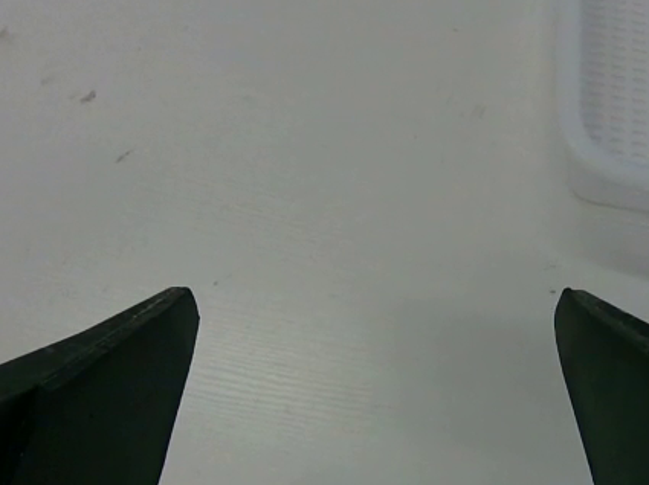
Please tell me the depth of pixel (561,96) as seen from the camera.
Approximately 316mm.
Less than 220mm between the lens and pixel (95,472)?
Yes.
Which is nearer in depth, pixel (261,139) or pixel (408,418)?
Pixel (408,418).
Compare pixel (78,465) with pixel (173,363): which one is closer to the camera?
Pixel (78,465).
Where along the depth axis is pixel (376,481), counting from the camera?
Approximately 344mm.
Estimate the distance that separates pixel (376,481) and pixel (173,363).
Approximately 242mm.
